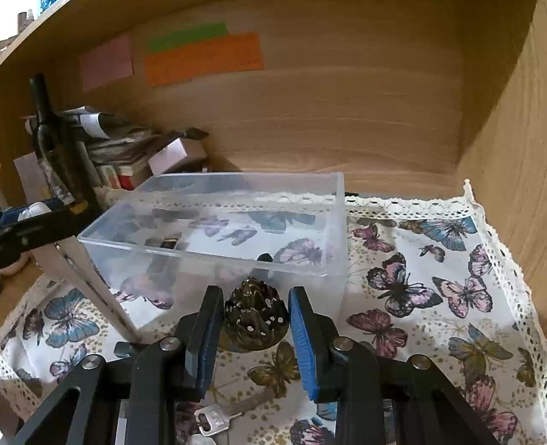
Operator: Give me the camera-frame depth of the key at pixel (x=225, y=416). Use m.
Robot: The camera is 0.143 m from the key at pixel (x=225, y=416).
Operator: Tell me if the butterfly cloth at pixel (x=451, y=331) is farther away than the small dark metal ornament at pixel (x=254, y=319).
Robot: Yes
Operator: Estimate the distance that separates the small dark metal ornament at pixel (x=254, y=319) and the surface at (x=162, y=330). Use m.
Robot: Close to 0.151 m.
